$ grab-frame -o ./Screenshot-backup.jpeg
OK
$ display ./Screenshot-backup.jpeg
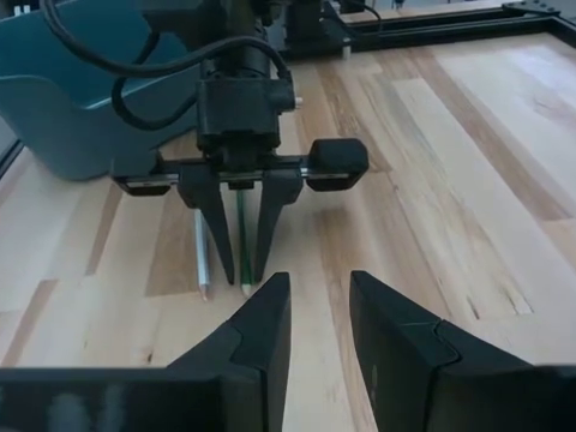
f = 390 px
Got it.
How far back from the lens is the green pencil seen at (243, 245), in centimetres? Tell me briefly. Roughly 31.1 centimetres.
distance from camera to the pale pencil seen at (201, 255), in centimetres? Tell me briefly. 30.6 centimetres from the camera.
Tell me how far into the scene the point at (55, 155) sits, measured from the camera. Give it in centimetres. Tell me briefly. That's 36.4 centimetres.
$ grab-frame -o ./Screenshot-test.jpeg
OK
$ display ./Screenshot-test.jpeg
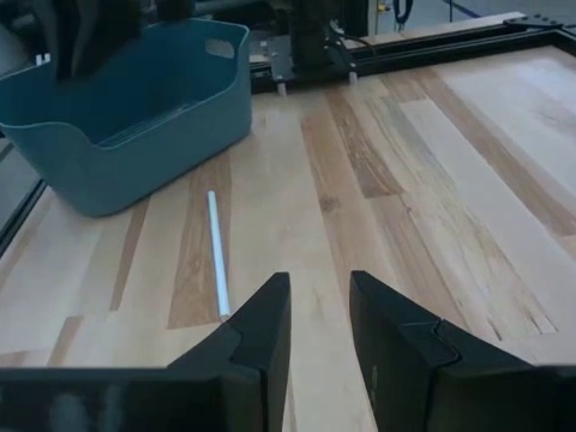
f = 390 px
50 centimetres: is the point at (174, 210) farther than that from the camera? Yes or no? no
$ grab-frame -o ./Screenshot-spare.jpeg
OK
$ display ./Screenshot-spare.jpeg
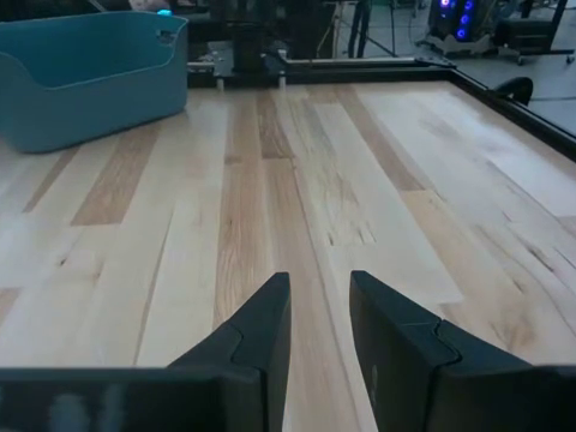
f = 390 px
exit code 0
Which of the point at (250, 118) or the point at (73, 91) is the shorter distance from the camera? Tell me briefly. The point at (73, 91), by the look of it.
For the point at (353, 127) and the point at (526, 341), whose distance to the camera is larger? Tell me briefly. Looks like the point at (353, 127).
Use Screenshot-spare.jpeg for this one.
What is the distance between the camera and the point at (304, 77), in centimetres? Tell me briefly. Around 70.3 centimetres.
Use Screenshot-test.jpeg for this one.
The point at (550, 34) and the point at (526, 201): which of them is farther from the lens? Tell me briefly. The point at (550, 34), it's more distant.
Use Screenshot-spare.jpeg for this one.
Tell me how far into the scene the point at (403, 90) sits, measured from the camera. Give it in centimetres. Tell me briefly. Somewhere near 68.1 centimetres.
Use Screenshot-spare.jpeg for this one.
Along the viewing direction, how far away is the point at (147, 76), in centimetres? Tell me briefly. Its depth is about 49.9 centimetres.
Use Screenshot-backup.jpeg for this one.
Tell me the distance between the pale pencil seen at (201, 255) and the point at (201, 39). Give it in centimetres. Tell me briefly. It comes to 15.6 centimetres.
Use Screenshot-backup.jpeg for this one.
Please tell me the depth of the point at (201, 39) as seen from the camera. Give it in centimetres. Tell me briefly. Somewhere near 24.8 centimetres.
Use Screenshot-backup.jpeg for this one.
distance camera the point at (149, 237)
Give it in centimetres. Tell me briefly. I'd estimate 33.1 centimetres.
